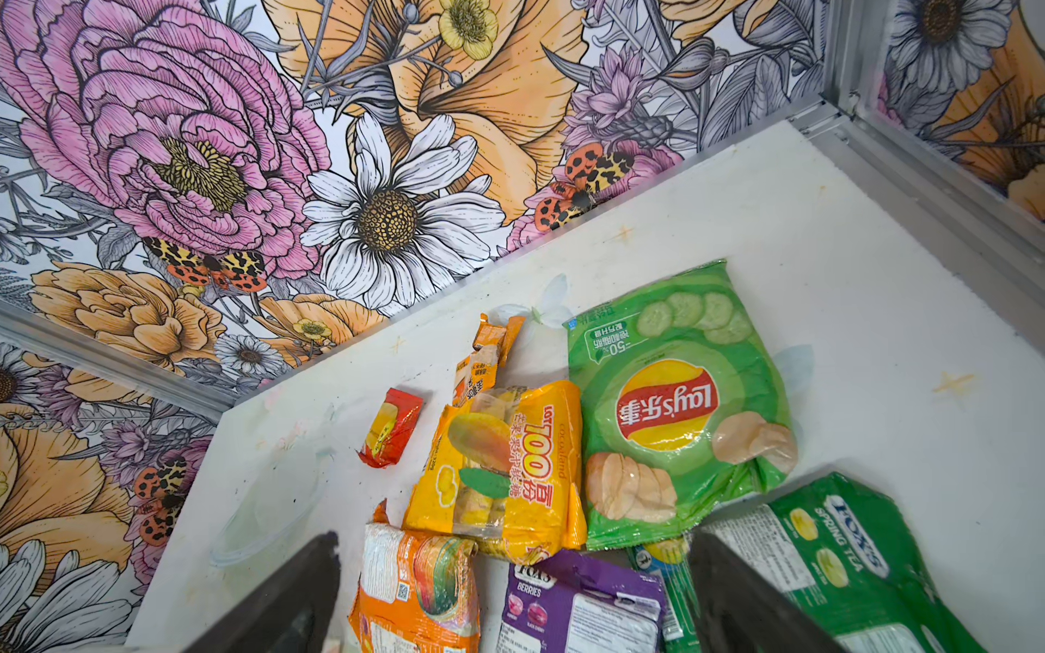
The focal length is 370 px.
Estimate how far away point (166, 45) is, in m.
0.370
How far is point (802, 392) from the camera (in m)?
0.284
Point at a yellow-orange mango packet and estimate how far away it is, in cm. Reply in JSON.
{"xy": [498, 486], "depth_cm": 31.6}
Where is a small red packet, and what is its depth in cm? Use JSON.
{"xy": [393, 425], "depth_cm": 46.1}
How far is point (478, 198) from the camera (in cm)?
51.4
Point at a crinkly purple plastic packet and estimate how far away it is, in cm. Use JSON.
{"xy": [582, 604], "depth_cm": 26.1}
